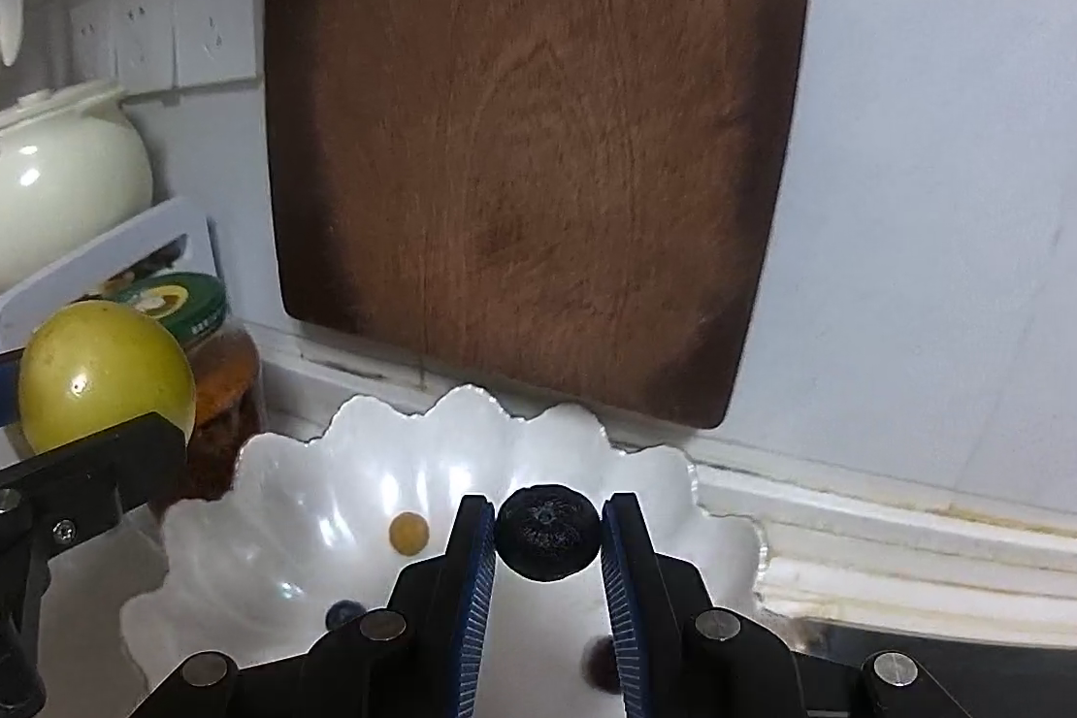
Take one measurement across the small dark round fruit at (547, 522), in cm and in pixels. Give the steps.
Physical size ≈ 2.1 cm
Edges: (547, 485), (547, 581)
Size in the image = 581 - 485 = 96 px
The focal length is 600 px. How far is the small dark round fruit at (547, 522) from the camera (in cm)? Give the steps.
Depth = focal length * physical size / size in the image = 600 * 2.1 / 96 = 13.1 cm
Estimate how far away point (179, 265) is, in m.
0.35
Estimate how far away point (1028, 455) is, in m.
0.26
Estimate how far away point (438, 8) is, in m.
0.23
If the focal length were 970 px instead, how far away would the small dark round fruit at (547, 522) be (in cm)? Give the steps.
Depth = focal length * physical size / size in the image = 970 * 2.1 / 96 = 21.2 cm
